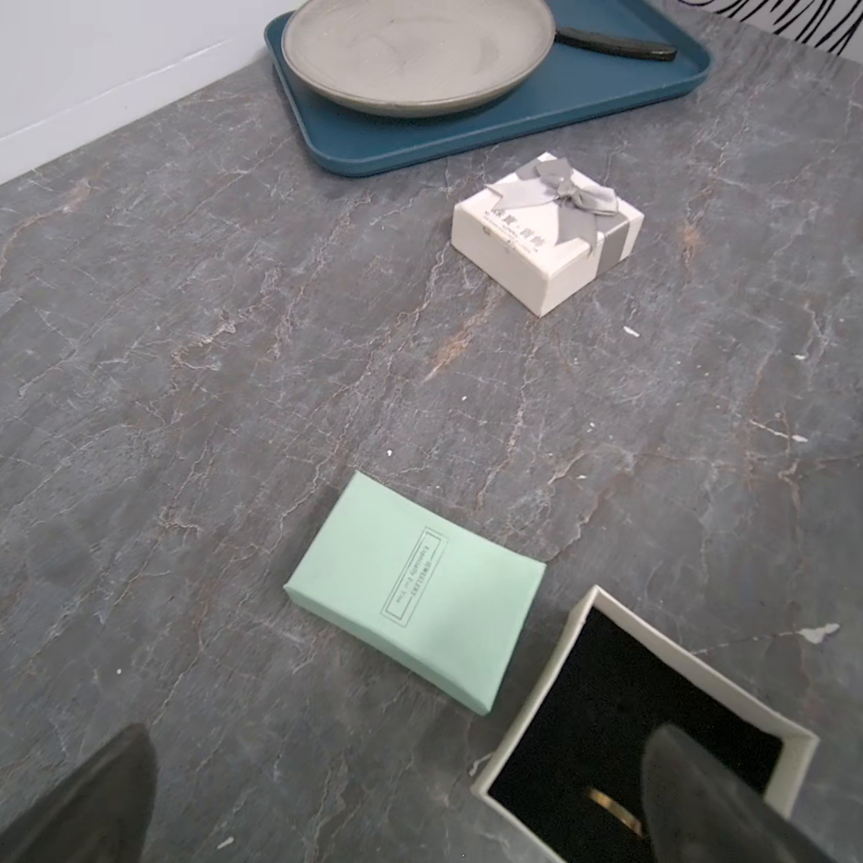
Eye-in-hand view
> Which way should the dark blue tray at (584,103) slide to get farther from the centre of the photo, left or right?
right
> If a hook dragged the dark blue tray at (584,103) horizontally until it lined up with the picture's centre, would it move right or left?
left
